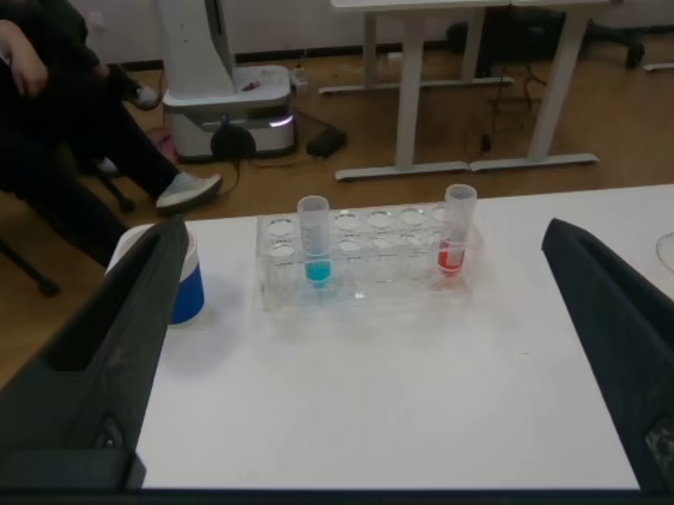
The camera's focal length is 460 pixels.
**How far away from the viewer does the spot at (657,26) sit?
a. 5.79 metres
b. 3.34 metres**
b. 3.34 metres

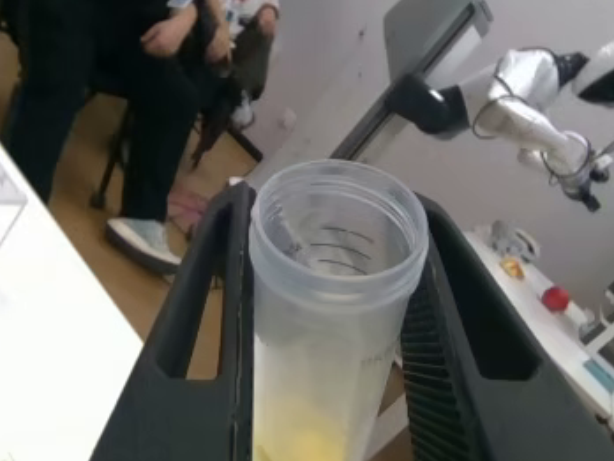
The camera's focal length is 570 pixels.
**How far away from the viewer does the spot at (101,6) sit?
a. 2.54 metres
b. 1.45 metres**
b. 1.45 metres

